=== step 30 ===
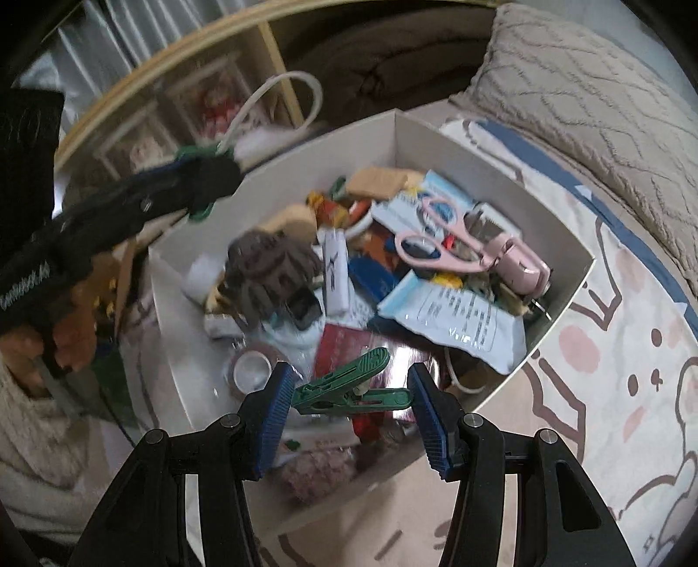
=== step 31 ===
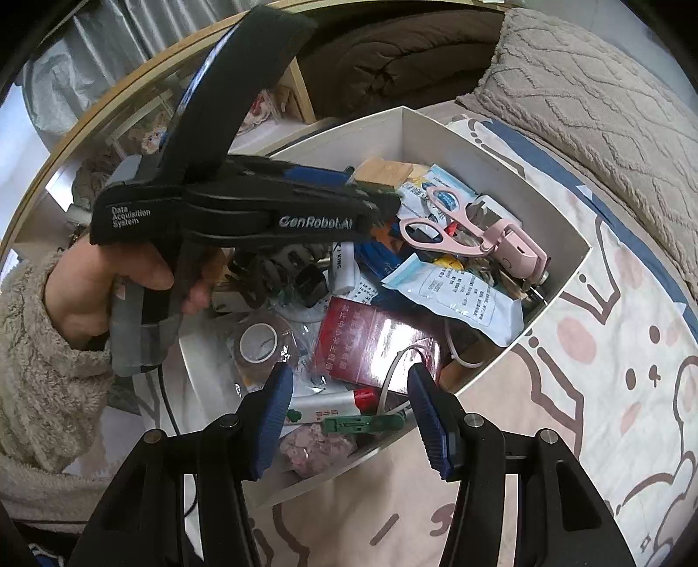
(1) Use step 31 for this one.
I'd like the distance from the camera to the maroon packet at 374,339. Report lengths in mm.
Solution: 180 mm
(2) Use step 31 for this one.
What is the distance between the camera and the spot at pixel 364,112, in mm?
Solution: 416 mm
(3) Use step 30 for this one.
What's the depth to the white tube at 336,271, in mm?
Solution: 216 mm
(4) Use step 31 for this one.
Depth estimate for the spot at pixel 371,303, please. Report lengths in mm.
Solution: 217 mm
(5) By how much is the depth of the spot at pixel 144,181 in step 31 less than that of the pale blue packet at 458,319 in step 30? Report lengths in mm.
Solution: 92 mm
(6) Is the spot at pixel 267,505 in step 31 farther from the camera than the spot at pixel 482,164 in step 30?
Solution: No
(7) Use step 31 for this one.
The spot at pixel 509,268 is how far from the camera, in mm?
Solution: 185 mm
